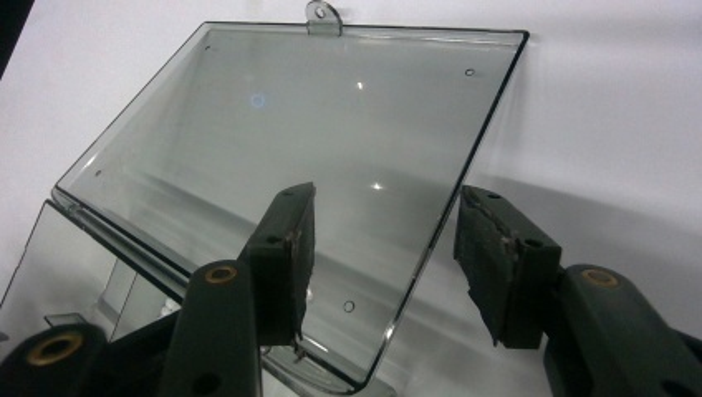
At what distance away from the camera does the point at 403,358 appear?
12.2 cm

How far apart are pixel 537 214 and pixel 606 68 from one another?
50mm

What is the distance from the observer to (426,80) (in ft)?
0.460

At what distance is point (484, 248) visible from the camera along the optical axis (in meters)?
0.083

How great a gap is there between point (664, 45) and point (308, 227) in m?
0.117

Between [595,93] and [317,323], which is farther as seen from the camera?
[317,323]

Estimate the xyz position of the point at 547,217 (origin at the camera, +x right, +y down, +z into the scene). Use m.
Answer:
(0.061, 0.006, 0.111)

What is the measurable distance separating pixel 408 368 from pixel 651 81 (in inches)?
4.56

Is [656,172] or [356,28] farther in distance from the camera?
[356,28]

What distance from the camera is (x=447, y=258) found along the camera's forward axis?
122 millimetres

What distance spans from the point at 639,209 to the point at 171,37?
0.866 ft

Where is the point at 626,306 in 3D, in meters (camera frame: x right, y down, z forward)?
(0.046, 0.018, 0.059)

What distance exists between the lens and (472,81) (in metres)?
0.131

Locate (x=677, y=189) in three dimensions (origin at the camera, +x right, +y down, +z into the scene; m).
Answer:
(0.089, -0.002, 0.097)

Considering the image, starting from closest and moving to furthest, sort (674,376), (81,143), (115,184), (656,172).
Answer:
(674,376) < (656,172) < (115,184) < (81,143)

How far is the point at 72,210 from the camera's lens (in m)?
0.156

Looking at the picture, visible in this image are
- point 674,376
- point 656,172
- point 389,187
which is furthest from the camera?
point 389,187

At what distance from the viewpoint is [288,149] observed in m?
0.166

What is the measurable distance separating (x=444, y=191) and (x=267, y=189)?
0.082m

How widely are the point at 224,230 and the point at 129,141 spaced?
0.113 m

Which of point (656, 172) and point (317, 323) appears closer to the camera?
point (656, 172)

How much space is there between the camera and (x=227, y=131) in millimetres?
188

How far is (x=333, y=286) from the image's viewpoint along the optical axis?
0.140 m
